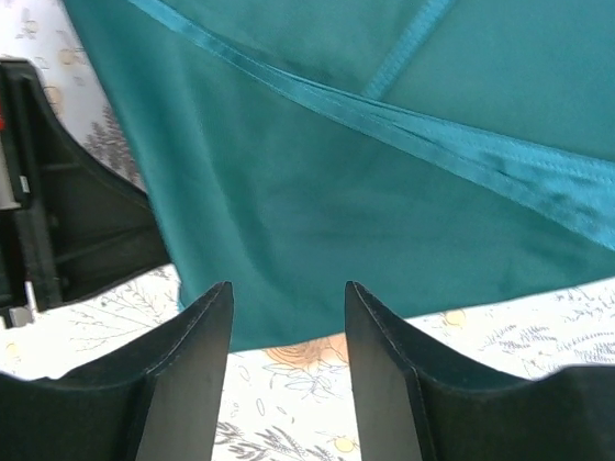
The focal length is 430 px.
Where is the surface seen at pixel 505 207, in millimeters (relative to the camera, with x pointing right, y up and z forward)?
(93, 11, 206)

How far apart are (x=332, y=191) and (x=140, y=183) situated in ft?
0.367

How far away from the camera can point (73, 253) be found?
0.180 m

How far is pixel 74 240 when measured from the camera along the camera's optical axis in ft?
0.602

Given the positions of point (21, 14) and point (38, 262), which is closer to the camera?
point (38, 262)

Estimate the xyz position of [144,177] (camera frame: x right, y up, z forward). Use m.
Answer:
(-0.083, 0.027, 0.217)

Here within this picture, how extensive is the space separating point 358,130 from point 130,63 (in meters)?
0.123

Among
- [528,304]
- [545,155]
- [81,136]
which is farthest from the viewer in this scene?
[81,136]

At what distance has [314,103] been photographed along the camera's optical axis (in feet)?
0.694

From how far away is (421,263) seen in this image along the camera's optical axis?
0.720 feet

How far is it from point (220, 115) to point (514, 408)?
0.684 ft

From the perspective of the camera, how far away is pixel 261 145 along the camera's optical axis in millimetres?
222

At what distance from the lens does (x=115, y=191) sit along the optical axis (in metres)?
0.188

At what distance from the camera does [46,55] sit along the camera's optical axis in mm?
237

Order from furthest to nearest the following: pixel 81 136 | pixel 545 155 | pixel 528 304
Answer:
pixel 81 136
pixel 528 304
pixel 545 155

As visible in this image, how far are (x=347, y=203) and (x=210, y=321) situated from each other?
124 millimetres

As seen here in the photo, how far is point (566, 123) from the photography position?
0.634 feet

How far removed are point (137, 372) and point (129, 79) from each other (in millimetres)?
189

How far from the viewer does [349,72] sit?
20.5 centimetres

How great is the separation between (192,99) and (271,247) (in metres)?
0.089

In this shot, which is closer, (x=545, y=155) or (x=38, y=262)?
(x=38, y=262)

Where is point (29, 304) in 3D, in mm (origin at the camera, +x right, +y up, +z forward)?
(-109, -29, 163)

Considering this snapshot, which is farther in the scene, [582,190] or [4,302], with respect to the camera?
[582,190]
